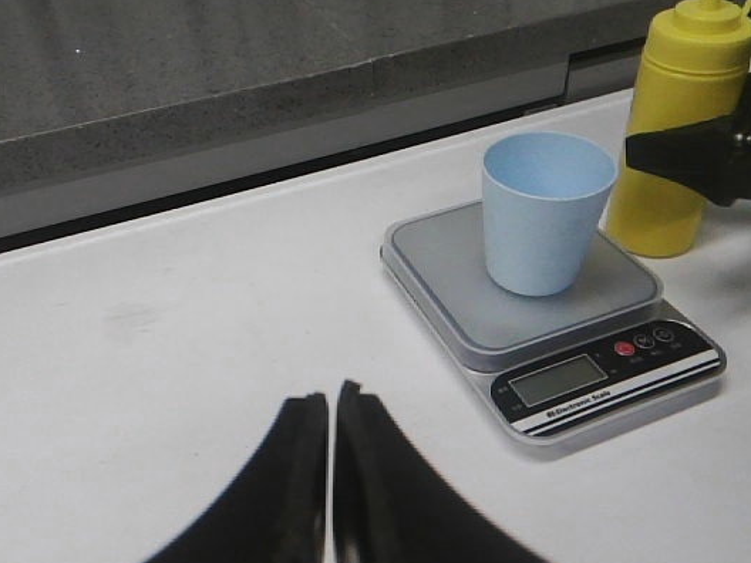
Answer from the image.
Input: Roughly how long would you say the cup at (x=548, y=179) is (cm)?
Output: 10.0 cm
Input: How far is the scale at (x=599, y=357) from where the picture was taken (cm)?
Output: 42.5 cm
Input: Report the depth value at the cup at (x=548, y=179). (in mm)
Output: 447 mm
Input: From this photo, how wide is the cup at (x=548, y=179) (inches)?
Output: 2.6 in
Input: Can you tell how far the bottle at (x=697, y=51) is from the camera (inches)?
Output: 16.5 in
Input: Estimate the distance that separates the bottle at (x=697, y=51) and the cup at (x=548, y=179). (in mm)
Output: 110 mm
